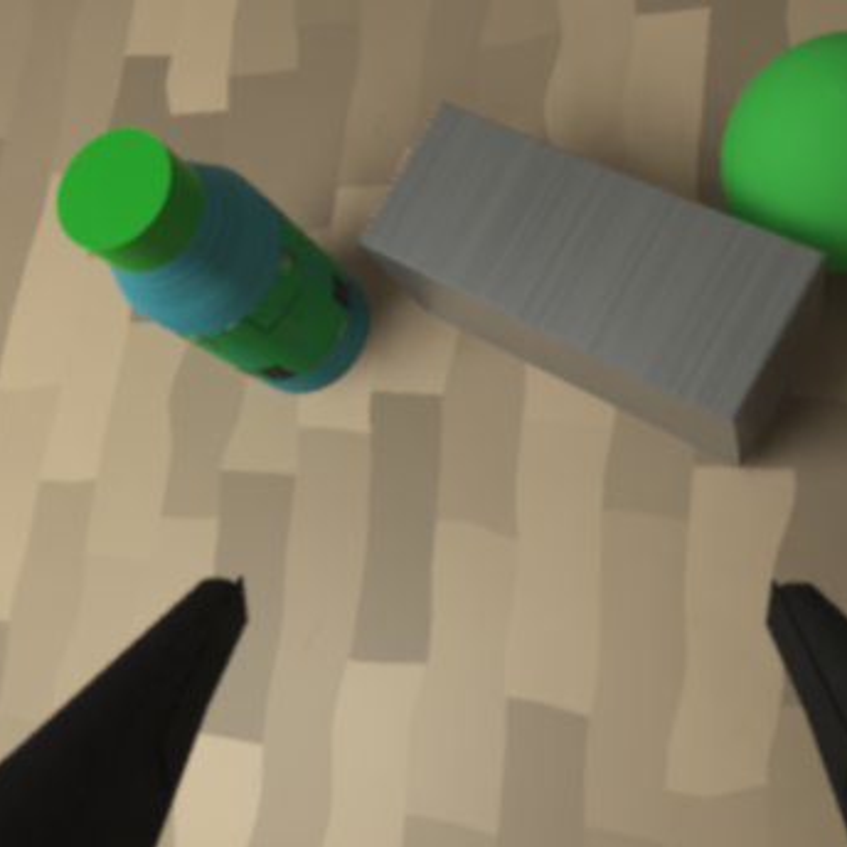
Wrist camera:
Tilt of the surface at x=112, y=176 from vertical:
90°
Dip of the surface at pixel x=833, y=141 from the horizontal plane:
23°
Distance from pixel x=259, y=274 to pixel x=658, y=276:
9.8 centimetres
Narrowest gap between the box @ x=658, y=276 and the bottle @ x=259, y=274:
1.9 centimetres
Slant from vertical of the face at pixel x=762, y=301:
90°
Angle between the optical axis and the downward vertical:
25°
